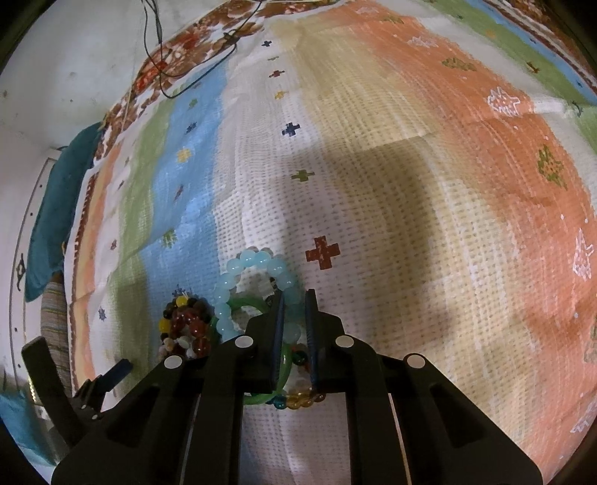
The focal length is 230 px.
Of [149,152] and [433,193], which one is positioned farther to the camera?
[149,152]

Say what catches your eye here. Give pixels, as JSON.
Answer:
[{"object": "light blue bead bracelet", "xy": [258, 263]}, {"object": "green bangle", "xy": [248, 301]}]

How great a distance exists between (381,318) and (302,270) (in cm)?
5.3

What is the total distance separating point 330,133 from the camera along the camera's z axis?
6.14 inches

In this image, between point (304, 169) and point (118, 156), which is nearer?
point (304, 169)

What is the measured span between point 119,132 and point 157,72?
220 millimetres

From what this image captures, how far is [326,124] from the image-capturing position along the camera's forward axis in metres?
0.160

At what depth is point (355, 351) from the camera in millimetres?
69

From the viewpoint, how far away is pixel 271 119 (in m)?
0.189

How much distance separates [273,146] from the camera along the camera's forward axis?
17.5cm

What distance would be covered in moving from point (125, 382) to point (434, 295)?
0.329 metres

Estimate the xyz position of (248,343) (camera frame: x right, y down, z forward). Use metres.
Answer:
(-0.017, 0.034, 0.073)

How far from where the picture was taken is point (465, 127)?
11.3 cm

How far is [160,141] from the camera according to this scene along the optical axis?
29.2 centimetres

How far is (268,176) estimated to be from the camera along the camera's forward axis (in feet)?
0.545

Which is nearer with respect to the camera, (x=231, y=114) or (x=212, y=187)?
(x=212, y=187)

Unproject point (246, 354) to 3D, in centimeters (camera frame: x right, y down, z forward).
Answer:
(-1.7, 3.7, 6.8)

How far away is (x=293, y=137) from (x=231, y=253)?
0.103 metres
